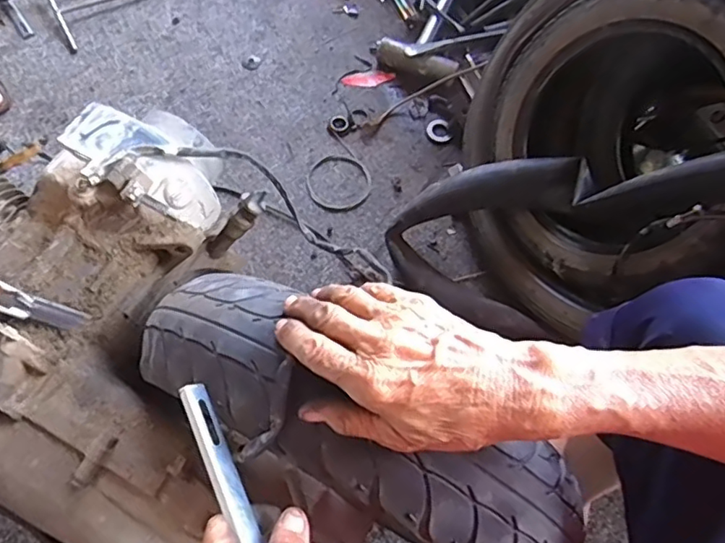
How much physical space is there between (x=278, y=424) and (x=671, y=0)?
2.074 ft

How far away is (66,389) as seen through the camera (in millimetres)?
467

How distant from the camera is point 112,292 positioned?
0.523 m

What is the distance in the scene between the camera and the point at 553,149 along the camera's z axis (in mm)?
821

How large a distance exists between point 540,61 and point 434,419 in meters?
0.617

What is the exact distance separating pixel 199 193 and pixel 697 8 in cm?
57.1

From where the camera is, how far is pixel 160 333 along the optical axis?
1.433 feet

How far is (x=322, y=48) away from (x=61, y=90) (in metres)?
0.465

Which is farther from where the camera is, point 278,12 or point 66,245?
point 278,12

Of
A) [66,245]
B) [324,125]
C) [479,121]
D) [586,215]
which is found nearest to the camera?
[66,245]

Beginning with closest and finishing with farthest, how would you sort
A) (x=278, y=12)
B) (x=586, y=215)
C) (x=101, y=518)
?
(x=101, y=518) → (x=586, y=215) → (x=278, y=12)

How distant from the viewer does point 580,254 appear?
74.7 cm

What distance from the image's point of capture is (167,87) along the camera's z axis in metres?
0.975

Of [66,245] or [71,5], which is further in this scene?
[71,5]

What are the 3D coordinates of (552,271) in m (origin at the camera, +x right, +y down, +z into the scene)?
(0.254, -0.001, 0.780)

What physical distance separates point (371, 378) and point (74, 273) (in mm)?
333

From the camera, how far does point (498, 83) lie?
85.1cm

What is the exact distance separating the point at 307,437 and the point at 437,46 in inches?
33.90

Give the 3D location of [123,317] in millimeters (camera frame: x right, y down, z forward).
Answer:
(-225, 42, 536)

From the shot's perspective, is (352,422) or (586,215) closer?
(352,422)

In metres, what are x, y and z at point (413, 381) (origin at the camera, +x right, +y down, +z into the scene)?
(0.027, 0.059, 0.316)

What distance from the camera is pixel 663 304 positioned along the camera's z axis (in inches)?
15.54

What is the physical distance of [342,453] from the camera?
356mm
